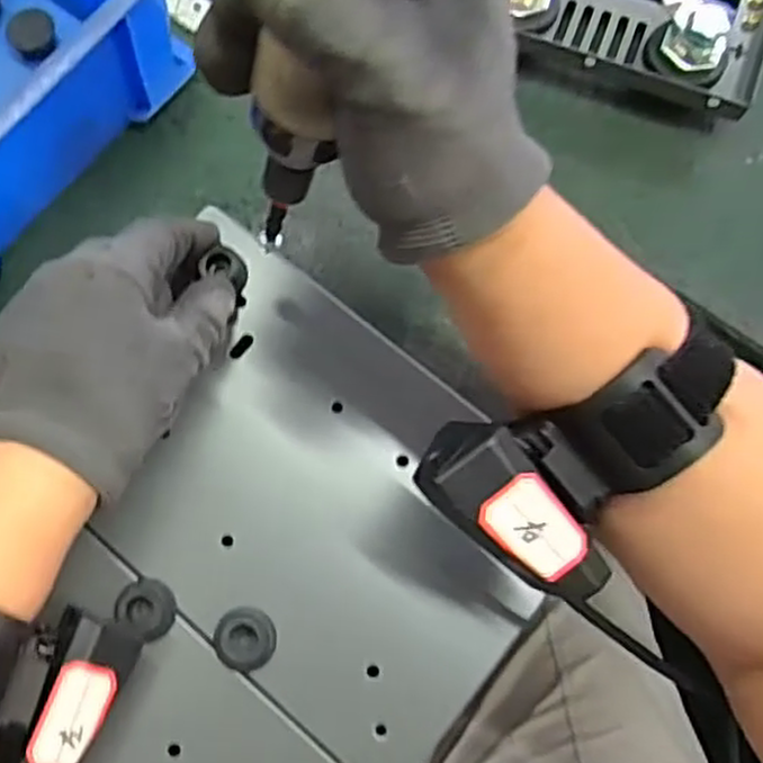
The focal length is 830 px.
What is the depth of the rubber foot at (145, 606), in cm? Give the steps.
Edge pixels: (122, 589), (171, 626)
Actual size ≈ 2.5 cm
Size in the image = √((171 - 122)² + (626 - 589)²) = 61 px
Distance from the camera = focal length · actual size / size in the image = 830 · 2.5 / 61 = 34.0 cm
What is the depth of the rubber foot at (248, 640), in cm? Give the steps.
Edge pixels: (244, 606), (244, 674)
Actual size ≈ 2.8 cm
Size in the image = 674 - 606 = 68 px
Distance from the camera = focal length · actual size / size in the image = 830 · 2.8 / 68 = 34.2 cm
